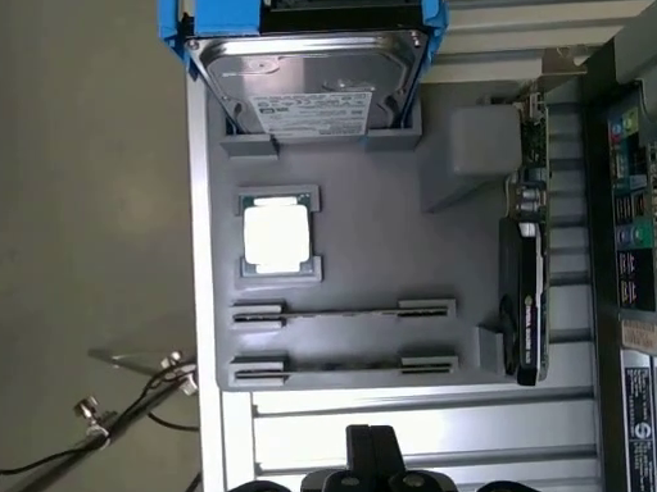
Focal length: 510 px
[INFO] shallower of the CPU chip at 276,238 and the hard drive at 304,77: the hard drive
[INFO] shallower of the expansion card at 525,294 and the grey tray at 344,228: the expansion card
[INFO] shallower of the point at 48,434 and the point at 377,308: the point at 377,308
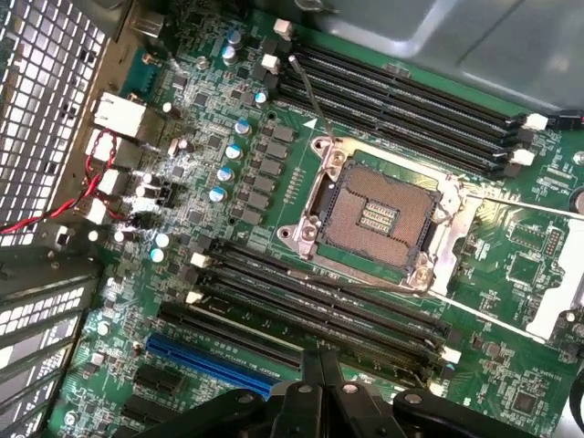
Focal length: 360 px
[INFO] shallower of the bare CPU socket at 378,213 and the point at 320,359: the point at 320,359
